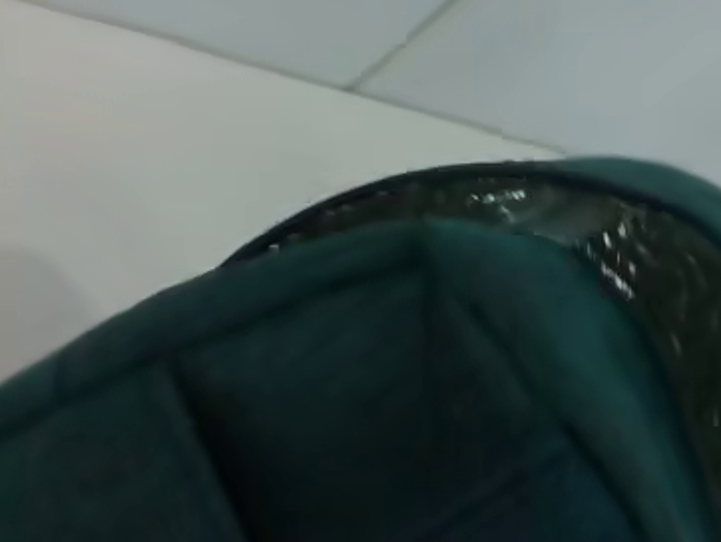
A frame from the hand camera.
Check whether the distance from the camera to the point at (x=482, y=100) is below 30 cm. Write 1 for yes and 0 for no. 0
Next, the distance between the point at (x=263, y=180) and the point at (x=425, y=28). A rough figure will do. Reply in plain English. Roughly 9 cm.
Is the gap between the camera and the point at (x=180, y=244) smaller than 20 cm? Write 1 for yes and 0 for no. 0
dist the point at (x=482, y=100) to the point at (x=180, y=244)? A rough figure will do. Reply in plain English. About 19 cm apart.
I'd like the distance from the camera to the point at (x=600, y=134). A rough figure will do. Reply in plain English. It's roughly 59 cm from the lens.
